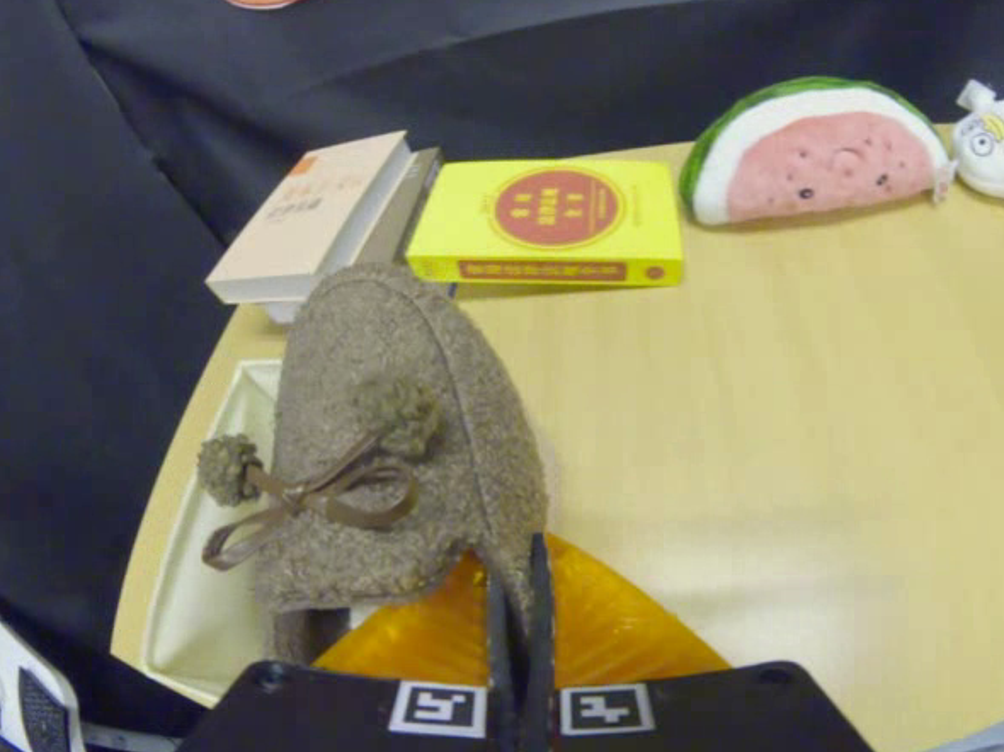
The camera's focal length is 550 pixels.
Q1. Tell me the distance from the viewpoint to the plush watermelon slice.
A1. From where the picture was taken, the plush watermelon slice is about 19 inches away.

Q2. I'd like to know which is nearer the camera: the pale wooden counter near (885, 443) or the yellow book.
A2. Comparing how far the pale wooden counter and the yellow book are from the camera, the nearer is the pale wooden counter.

